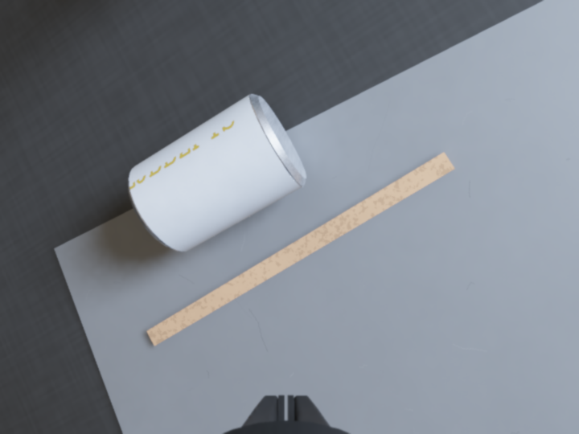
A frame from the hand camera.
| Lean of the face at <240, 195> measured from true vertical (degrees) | 43 |
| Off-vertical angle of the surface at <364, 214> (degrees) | 90 |
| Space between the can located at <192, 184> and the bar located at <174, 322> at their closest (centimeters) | 3.7 |
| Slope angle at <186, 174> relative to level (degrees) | 1 |
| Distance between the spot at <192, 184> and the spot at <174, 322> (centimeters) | 14.0 |
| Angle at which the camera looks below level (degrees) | 77 |
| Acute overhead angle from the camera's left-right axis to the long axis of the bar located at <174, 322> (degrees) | 31 |
